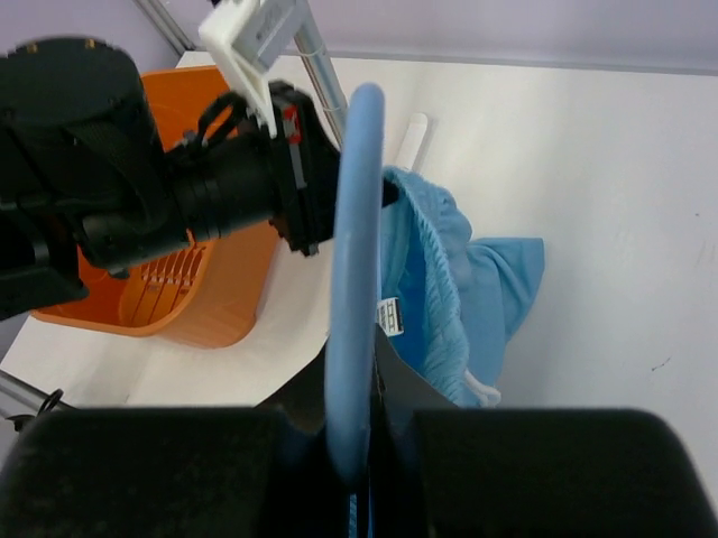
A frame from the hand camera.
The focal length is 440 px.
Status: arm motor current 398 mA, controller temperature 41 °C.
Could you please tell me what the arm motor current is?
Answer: The arm motor current is 398 mA.
The surface at (608,380) and the surface at (182,234): which of them is farther from the lens?
Answer: the surface at (608,380)
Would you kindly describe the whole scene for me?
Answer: A black robot arm is reaching over a white tabletop and appears to be at a piece of light blue fabric. An orange container sits on the left side of the table. Dark gripper parts and a blurry blue strip are close to the camera in the foreground.
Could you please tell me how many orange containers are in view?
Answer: There is one orange container in view.
does the surface at (552,67) exceed 10 inches in distance from the camera
Reply YES or NO.
Answer: YES
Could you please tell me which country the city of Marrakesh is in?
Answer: Morocco
What's the camera depth reading for the surface at (83,447) in inches?
Answer: 1.2 inches
In this image, which is closer: the spot at (449,291) or the surface at (132,45)?
Answer: the spot at (449,291)
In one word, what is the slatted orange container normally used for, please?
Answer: Storage
